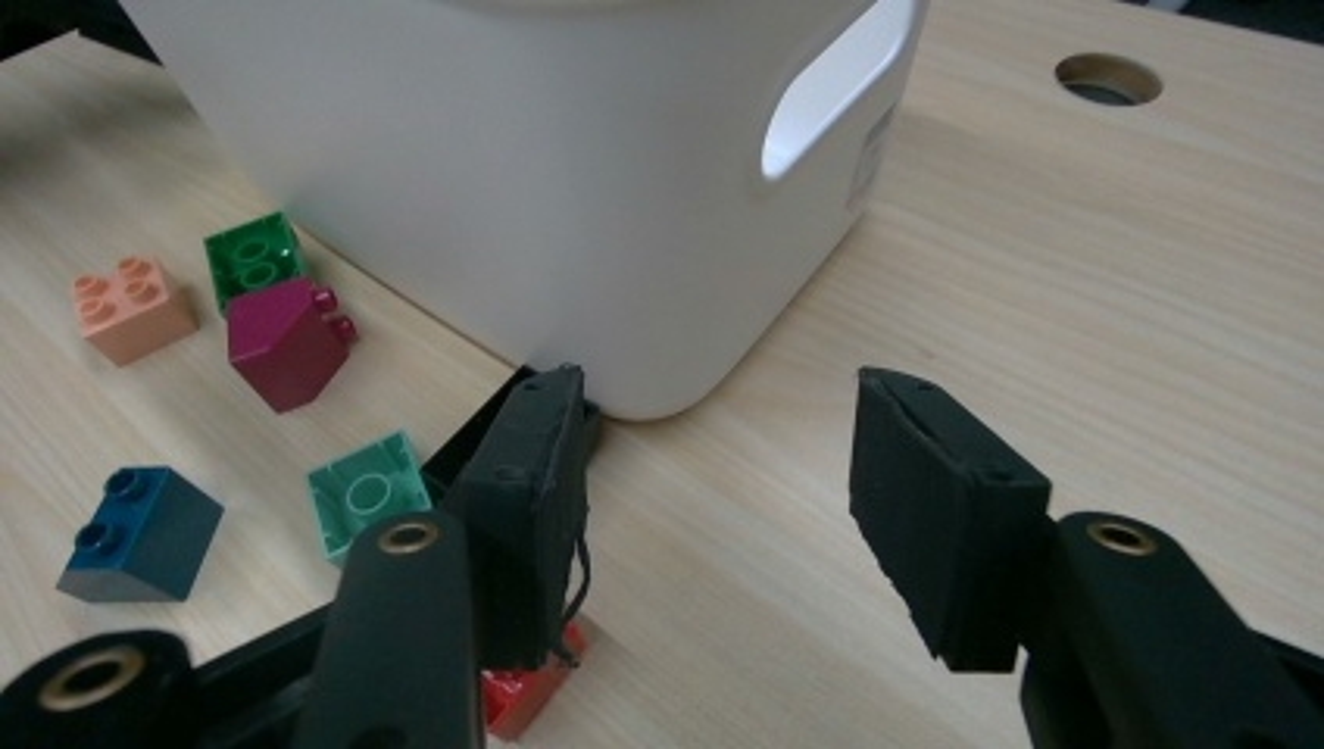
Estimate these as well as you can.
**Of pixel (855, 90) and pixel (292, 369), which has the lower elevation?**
pixel (292, 369)

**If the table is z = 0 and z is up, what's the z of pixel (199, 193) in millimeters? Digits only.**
0

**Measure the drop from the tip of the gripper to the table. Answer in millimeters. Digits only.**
104

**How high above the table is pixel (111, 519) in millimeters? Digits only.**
28

